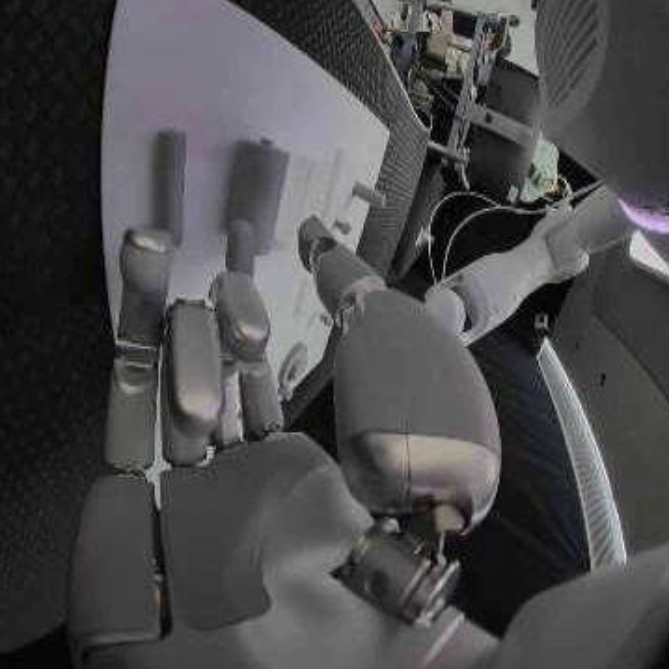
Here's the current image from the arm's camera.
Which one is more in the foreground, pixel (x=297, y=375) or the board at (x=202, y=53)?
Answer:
The board at (x=202, y=53).
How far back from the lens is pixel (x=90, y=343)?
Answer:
0.102 m.
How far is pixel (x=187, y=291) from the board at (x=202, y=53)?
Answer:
0.123 m.
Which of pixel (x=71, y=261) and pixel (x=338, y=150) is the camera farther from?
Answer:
Pixel (x=338, y=150).
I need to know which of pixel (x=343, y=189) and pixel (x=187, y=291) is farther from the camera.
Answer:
Pixel (x=343, y=189).
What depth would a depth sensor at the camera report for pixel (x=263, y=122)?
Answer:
0.141 m.
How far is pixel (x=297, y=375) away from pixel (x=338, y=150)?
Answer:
0.256 m.
